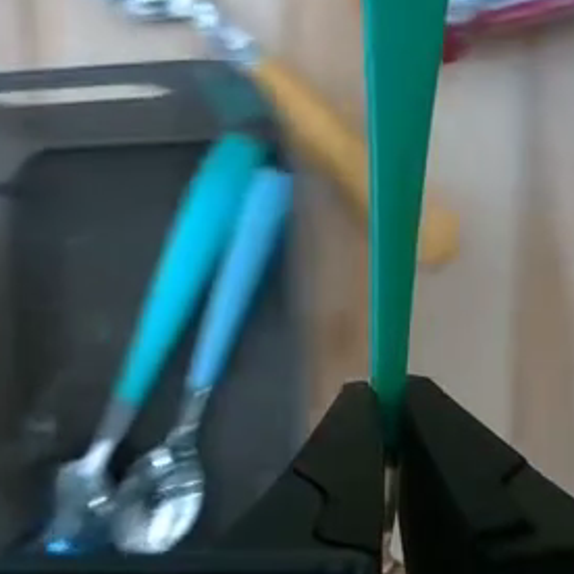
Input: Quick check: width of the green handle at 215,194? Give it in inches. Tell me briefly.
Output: The estimated width of the green handle at 215,194 is 0.7 in.
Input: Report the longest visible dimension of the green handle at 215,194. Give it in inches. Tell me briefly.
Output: Judging from the image, the green handle at 215,194 is about 4.3 in long.
